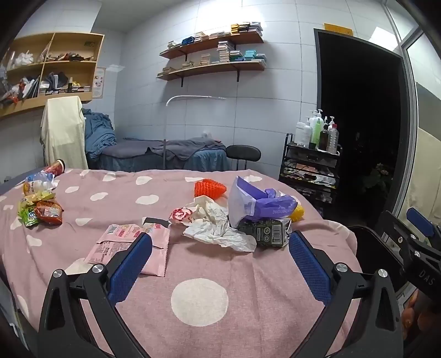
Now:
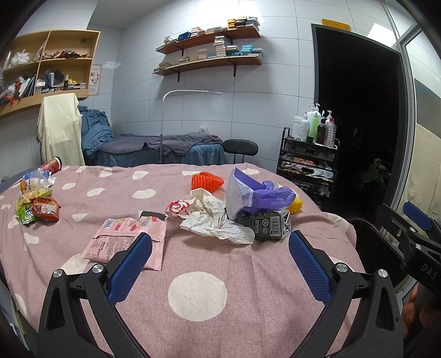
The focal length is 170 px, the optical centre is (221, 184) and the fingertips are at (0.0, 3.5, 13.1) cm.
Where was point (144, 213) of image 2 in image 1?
[148, 220]
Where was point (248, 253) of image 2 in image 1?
[249, 261]
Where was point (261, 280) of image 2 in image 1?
[262, 287]
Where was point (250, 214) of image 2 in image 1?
[252, 222]
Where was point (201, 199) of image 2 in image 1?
[204, 207]
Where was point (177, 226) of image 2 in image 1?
[180, 233]
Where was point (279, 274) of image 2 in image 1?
[278, 281]
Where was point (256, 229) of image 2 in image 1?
[258, 237]
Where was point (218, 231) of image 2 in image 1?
[221, 239]
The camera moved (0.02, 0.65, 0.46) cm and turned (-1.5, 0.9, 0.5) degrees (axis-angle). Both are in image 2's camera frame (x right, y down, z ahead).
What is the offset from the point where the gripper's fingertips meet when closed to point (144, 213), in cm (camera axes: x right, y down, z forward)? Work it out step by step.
In image 1: (148, 220)
Lens distortion: small
With the camera's turn undone = (148, 220) rotated by (1.5, -0.9, -0.5) degrees = (146, 216)
Shift in y = 216 - 213 = 3 px, too small to triangulate
Estimated depth ≈ 29.5 cm
Right of the camera ≈ -14.5 cm
Down from the camera ≈ 5.5 cm
From the fingertips = (right, down, depth) - fingertips = (-14.5, 5.5, 29.5) - (0.0, 3.5, 13.1) = (-14.5, 2.0, 16.4) cm
Would closing now pinch that exact spot? no
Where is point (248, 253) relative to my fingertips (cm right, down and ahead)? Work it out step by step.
In image 1: (249, 261)
Lens distortion: small
With the camera's turn undone = (249, 261) rotated by (1.5, -0.9, -0.5) degrees = (247, 255)
Shift in y = 255 - 253 = 2 px, too small to triangulate
Estimated depth ≈ 21.5 cm
Right of the camera ≈ 3.7 cm
Down from the camera ≈ 9.3 cm
From the fingertips = (right, down, depth) - fingertips = (3.7, 9.3, 21.5) - (0.0, 3.5, 13.1) = (3.7, 5.8, 8.4) cm
Would closing now pinch that exact spot? no
